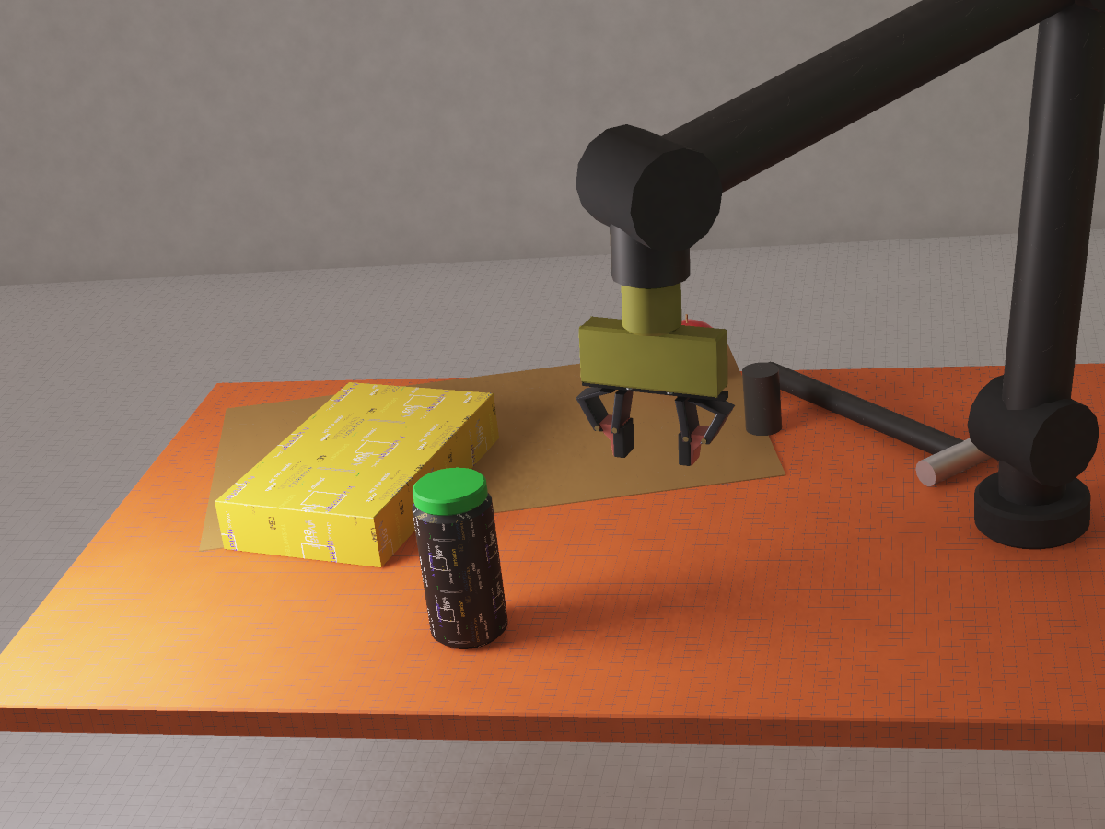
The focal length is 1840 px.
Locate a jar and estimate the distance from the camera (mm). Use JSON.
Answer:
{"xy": [459, 558], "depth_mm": 1565}

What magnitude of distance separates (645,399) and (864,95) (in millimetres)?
676

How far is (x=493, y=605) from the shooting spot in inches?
62.91

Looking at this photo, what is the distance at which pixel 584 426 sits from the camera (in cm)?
199.4

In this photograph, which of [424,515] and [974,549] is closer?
[424,515]

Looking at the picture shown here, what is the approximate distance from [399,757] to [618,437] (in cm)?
125.0

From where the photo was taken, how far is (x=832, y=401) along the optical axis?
1946 mm

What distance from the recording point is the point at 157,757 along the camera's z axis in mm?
2664

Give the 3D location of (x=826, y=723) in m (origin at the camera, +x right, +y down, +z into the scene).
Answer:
(0.218, 0.246, 1.464)

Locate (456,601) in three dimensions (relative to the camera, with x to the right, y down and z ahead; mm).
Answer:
(-83, 160, 1583)

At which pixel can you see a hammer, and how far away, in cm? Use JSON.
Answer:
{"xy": [891, 425], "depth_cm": 187.9}

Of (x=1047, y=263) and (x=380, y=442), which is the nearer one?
(x=1047, y=263)

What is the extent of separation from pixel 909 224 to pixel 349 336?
1.311 metres

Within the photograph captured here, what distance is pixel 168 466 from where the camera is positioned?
2012 millimetres

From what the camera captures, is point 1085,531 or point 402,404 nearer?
point 1085,531

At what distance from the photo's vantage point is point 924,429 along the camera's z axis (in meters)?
1.849

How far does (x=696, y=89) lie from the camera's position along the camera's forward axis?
4.172 metres

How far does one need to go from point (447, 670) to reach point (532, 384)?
1.926 ft

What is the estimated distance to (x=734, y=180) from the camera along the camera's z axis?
139.6 cm
